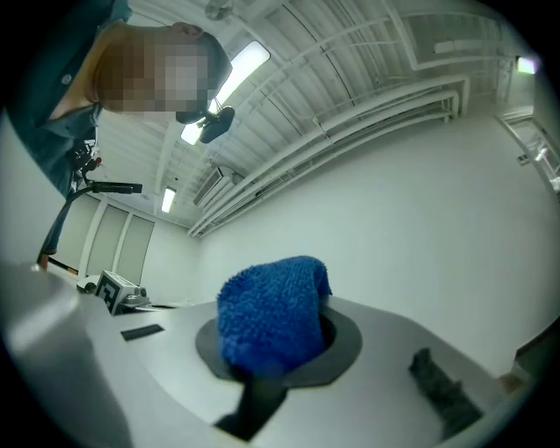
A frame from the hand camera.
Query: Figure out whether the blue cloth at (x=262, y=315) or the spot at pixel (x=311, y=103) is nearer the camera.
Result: the blue cloth at (x=262, y=315)
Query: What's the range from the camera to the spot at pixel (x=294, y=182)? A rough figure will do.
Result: 1.9 meters
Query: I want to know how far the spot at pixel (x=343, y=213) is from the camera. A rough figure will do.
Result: 1.2 meters
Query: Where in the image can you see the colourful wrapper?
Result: I can't find the colourful wrapper in this picture.
